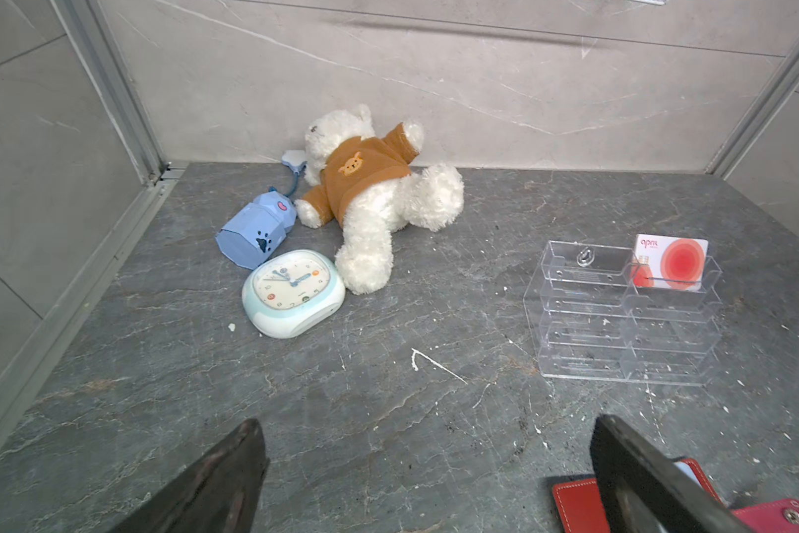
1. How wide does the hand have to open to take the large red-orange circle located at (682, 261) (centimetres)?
about 5.0cm
